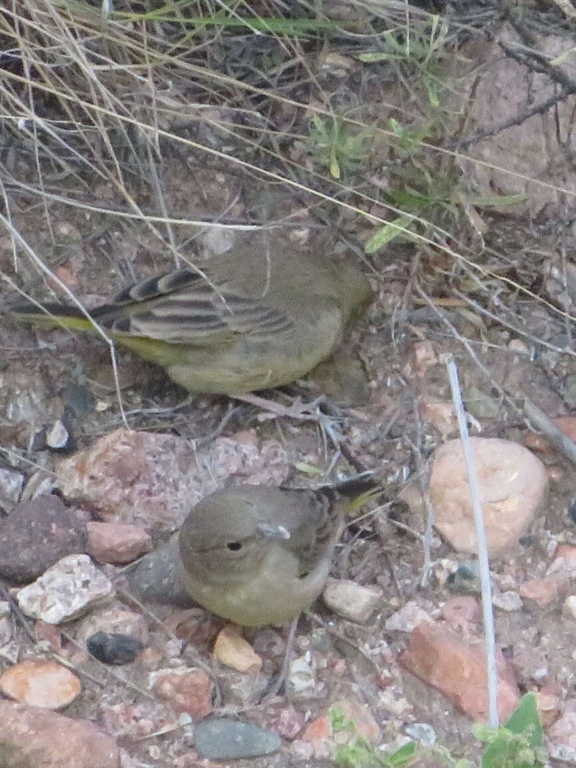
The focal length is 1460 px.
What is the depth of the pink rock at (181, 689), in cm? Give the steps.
Edge pixels: (150, 688), (213, 688)
True span ≈ 15.9 cm
Span in pixels = 213 - 150 = 63 px
Depth = focal length · true span / span in pixels = 1460 · 15.9 / 63 = 368.5 cm
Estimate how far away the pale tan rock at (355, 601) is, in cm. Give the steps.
Edge pixels: (323, 592), (377, 610)
True span ≈ 15.6 cm
Span in pixels = √((377 - 323)² + (610 - 592)²) = 57 px
Depth = focal length · true span / span in pixels = 1460 · 15.6 / 57 = 399.6 cm
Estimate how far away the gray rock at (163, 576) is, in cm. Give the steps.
Edge pixels: (172, 536), (193, 607)
True span ≈ 20.2 cm
Span in pixels = √((193 - 172)² + (607 - 536)²) = 74 px
Depth = focal length · true span / span in pixels = 1460 · 20.2 / 74 = 398.5 cm
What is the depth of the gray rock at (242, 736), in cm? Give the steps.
Edge pixels: (193, 741), (279, 736)
True span ≈ 21.0 cm
Span in pixels = √((279 - 193)² + (741 - 736)²) = 86 px
Depth = focal length · true span / span in pixels = 1460 · 21.0 / 86 = 356.5 cm
